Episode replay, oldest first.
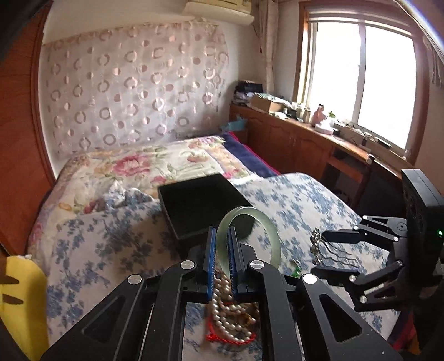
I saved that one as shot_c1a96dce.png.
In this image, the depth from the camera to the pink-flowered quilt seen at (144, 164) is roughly 1.0 m.
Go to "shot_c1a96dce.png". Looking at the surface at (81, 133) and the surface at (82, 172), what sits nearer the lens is the surface at (82, 172).
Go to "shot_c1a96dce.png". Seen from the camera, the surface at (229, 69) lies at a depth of 1.8 m.
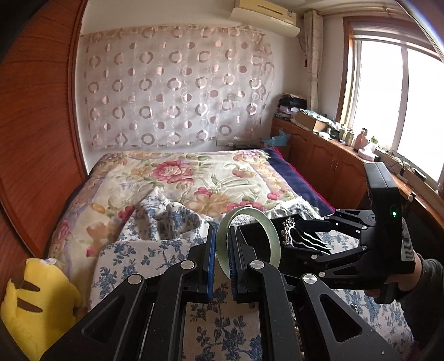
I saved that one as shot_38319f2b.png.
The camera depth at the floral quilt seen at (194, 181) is 1.0 m.
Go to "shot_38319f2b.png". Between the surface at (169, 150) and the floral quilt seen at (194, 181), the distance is 1.1 m.
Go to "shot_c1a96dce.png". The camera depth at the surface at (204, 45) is 1.5 m.
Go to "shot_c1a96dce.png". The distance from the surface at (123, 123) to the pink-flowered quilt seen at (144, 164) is 1.0 m.
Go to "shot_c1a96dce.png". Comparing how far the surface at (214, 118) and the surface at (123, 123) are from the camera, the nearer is the surface at (123, 123).
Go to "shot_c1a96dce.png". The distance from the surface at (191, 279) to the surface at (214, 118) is 2.3 m.
